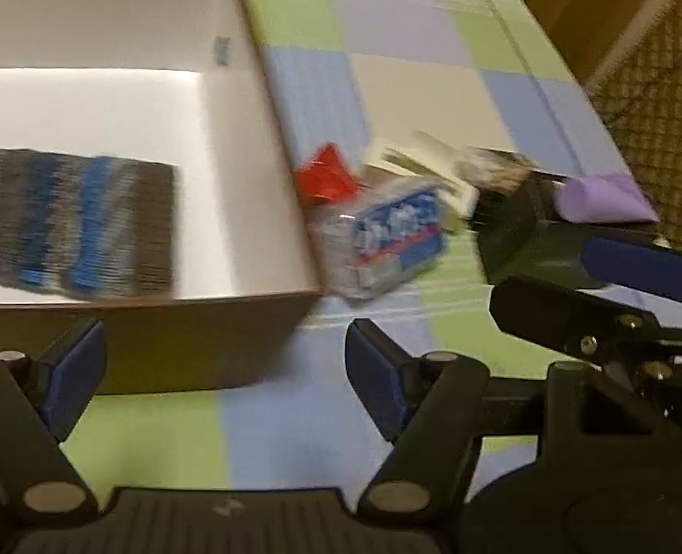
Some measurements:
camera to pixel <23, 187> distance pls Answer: 30.0 cm
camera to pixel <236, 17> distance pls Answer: 31.7 cm
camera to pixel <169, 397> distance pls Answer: 30.4 cm
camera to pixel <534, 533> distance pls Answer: 5.9 cm
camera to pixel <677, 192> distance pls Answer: 89.2 cm
